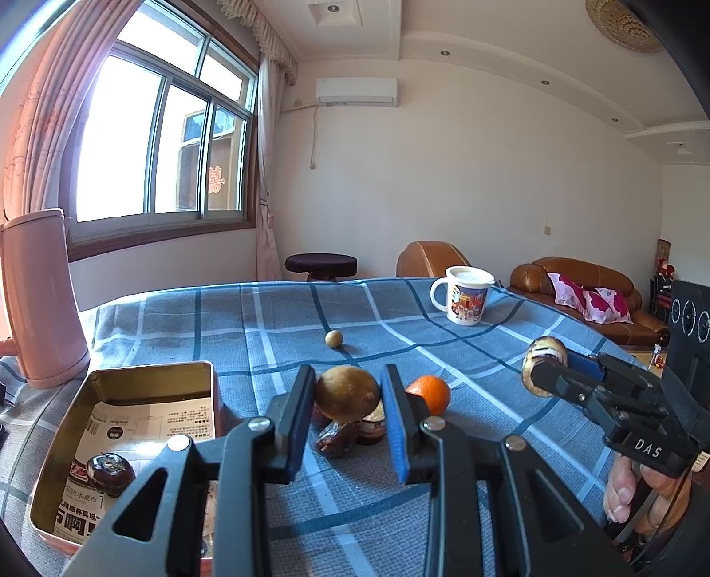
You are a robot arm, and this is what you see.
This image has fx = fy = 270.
Find out if pixel (337, 484) is farther than 100 millimetres from the camera
A) No B) Yes
Answer: B)
Find the depth of pixel (350, 120).
A) 4502 millimetres B) 2209 millimetres C) 9178 millimetres
Answer: B)
Can you tell how much farther the camera is from pixel (397, 480) than from pixel (415, 408)?
A) 48 millimetres B) 15 millimetres C) 87 millimetres D) 27 millimetres
Answer: C)
What's the range from the camera to pixel (565, 308)?
A) 1702 millimetres B) 3096 millimetres
Answer: A)
Which one is closer to the lens, pixel (165, 430) or pixel (494, 444), in this image?
A) pixel (494, 444) B) pixel (165, 430)
Answer: A)
how far between pixel (337, 484) and pixel (397, 480)
A) 98 millimetres B) 206 millimetres C) 47 millimetres D) 22 millimetres
Answer: C)
Any idea how far pixel (165, 430) is from pixel (415, 408)?
A) 50 millimetres B) 510 millimetres C) 236 millimetres D) 109 millimetres
Answer: C)
